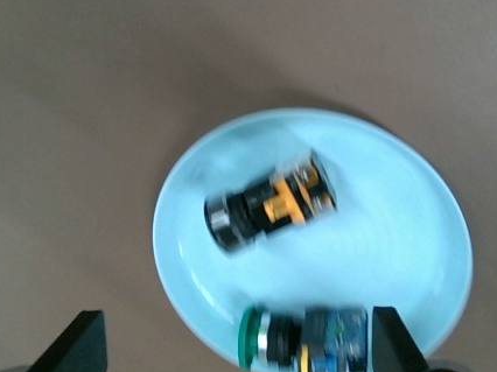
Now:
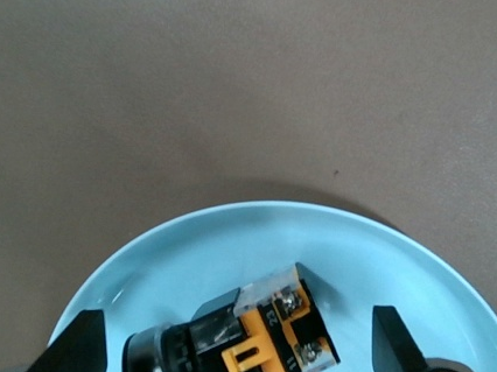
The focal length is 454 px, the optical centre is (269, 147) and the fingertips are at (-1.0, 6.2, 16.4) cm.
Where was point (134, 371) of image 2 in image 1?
[212, 216]
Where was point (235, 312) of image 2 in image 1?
[271, 182]
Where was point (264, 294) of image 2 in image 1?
[289, 171]
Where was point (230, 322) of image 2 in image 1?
[268, 188]
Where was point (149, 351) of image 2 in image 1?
[220, 206]
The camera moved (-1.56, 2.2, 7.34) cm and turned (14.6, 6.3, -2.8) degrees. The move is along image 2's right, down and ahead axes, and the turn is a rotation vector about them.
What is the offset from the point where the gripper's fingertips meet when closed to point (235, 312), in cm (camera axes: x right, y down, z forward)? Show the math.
In image 1: (271, 182)
Lens distortion: small
With the camera's turn undone = (271, 182) rotated by (-14.6, -6.3, 2.8) degrees = (215, 303)
Shift in x = 215 - 235 = -20 px
Pixels from centre = 215 - 269 = -54 px
Depth = (focal length * move right - pixels from centre * move ahead) / shift = (454 * (-1.56) - (-54) * 7.34) / (-20) = (-708.24 - (-396.36)) / (-20) = -311.88 / (-20) = 15.6 cm
Right of the camera = (x - centre x) * depth / focal length = (235 - 269) * 15.6 / 454 = -1.2 cm
Down from the camera = (y - centre y) * depth / focal length = (312 - 147) * 15.6 / 454 = 5.7 cm
Offset = (right, down, depth) - fingertips = (-1.2, 5.7, 15.6) - (-1.0, 6.2, 16.4) = (-0.2, -0.5, -0.8) cm
If I closed now, would that point be between the fingertips? yes
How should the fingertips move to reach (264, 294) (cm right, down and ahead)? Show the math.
In image 1: (289, 171)
Lens distortion: small
With the camera's turn undone = (289, 171) rotated by (-14.6, -6.3, 2.8) degrees = (234, 291)
Shift in x = 234 - 264 = -30 px
Pixels from centre = 234 - 269 = -35 px
Depth = (focal length * move right - pixels from centre * move ahead) / shift = (454 * (-1.56) - (-35) * 7.34) / (-30) = (-708.24 - (-256.9)) / (-30) = -451.34 / (-30) = 15.0 cm
Right of the camera = (x - centre x) * depth / focal length = (264 - 269) * 15.0 / 454 = -0.2 cm
Down from the camera = (y - centre y) * depth / focal length = (294 - 147) * 15.0 / 454 = 4.9 cm
Offset = (right, down, depth) - fingertips = (-0.2, 4.9, 15.0) - (-1.0, 6.2, 16.4) = (0.8, -1.3, -1.4) cm
If I closed now, would that point be between the fingertips? maybe
